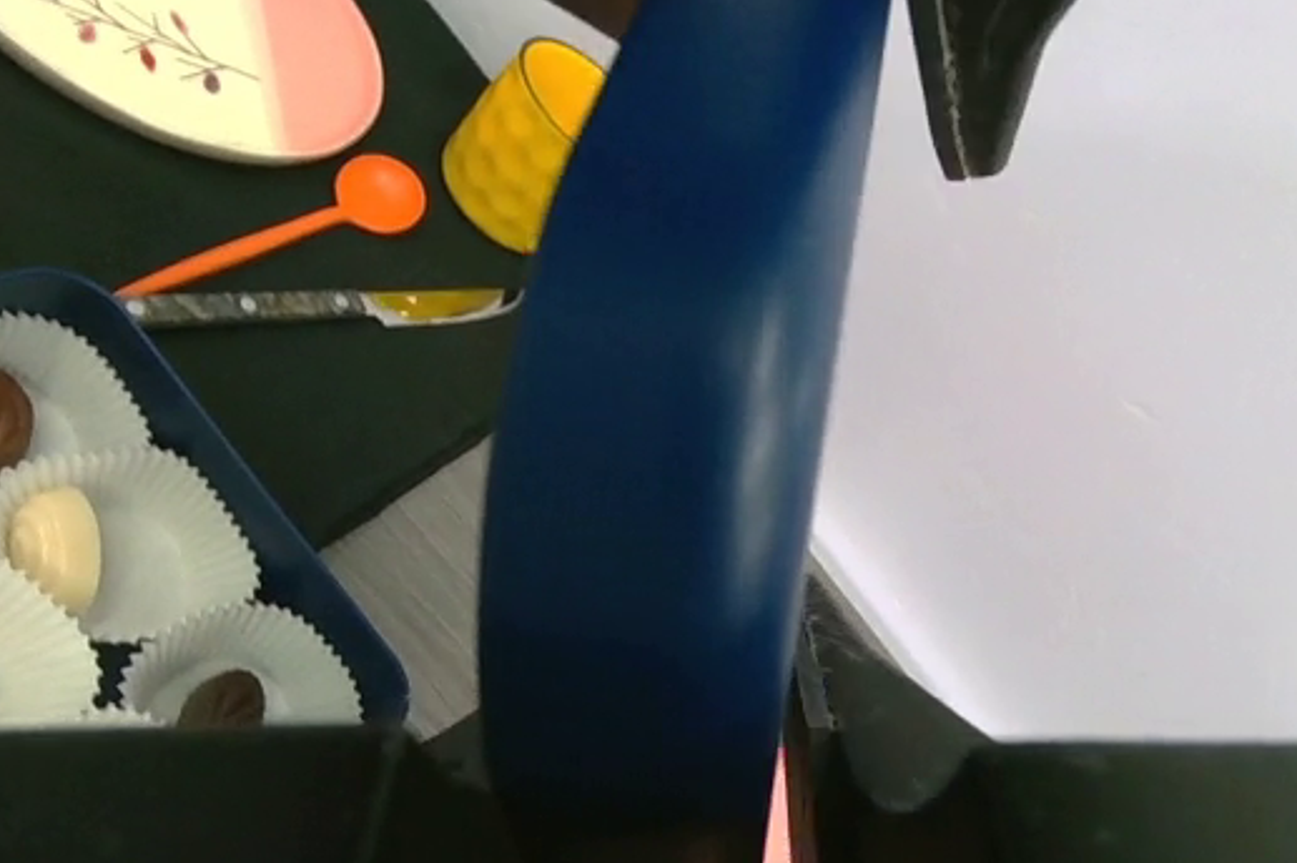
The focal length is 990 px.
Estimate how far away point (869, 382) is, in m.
0.62
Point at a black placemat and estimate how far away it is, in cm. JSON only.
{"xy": [344, 412], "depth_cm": 41.0}
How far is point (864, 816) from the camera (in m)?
0.04
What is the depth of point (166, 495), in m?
0.32
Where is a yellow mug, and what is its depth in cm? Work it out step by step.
Pixel: (505, 156)
Opposite edges: (478, 228), (554, 42)
Size in pixels = √((554 - 478)² + (228 - 42)²) = 201 px
True size ≈ 10.6 cm
Depth = focal length × true size / size in pixels = 990 × 10.6 / 201 = 52.2 cm
